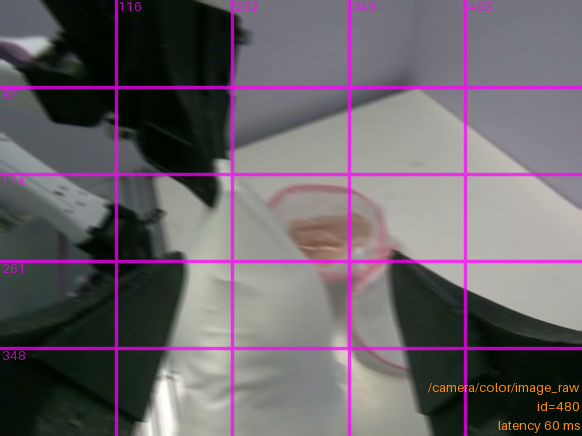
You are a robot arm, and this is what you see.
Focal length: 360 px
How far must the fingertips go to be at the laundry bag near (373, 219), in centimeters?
approximately 40.2cm
